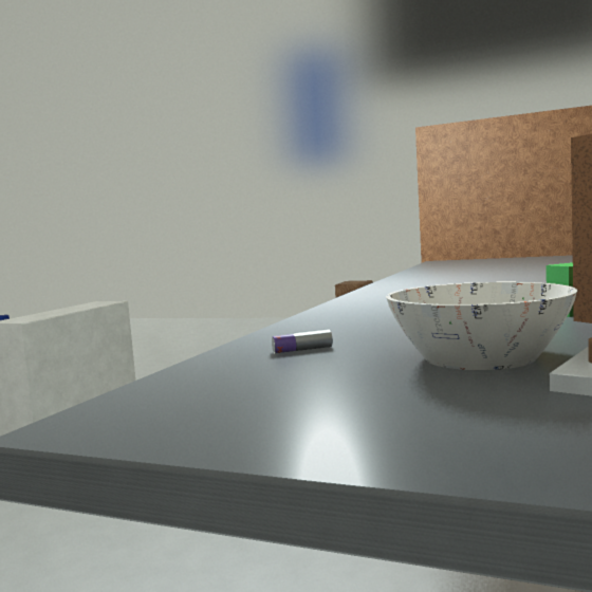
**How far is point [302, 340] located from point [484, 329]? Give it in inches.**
6.6

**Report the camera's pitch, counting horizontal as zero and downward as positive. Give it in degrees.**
6

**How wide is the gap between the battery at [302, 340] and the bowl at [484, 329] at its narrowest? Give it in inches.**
2.7

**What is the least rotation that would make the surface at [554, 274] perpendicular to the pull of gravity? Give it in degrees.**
90

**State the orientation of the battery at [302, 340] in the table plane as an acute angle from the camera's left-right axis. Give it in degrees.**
14

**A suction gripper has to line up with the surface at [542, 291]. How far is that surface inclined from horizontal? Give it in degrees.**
73

